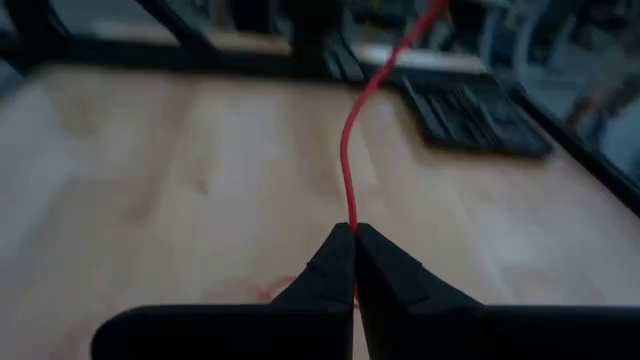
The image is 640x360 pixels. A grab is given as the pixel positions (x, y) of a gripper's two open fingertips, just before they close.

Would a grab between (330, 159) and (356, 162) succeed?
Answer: Yes

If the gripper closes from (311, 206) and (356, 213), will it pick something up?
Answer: No

